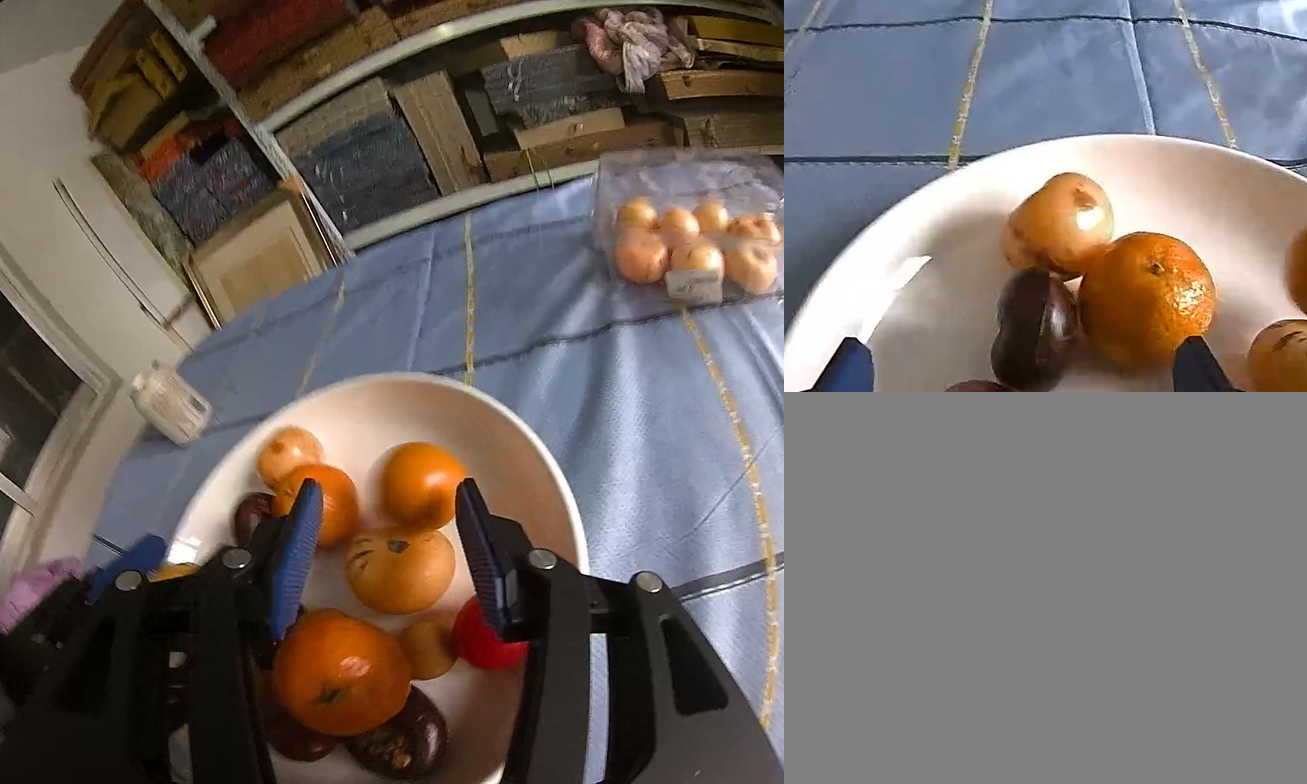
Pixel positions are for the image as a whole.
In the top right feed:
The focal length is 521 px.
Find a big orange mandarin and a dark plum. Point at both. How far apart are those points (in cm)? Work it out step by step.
Big orange mandarin: at (1144, 298), depth ≈ 15.9 cm
Dark plum: at (1037, 331), depth ≈ 15.4 cm
Offset across the image ≈ 3.5 cm
Depth offset = 15.9 − 15.4 = 0.5 cm
Total distance = √(offset across the image² + depth offset²) = √(3.5² + 0.5²) = 3.5 cm
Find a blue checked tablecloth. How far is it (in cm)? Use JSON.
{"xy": [1066, 58], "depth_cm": 34.4}
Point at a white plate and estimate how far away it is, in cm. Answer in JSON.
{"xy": [870, 309], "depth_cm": 18.0}
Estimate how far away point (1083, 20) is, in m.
0.381
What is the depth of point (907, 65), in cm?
34.0
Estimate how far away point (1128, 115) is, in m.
0.301
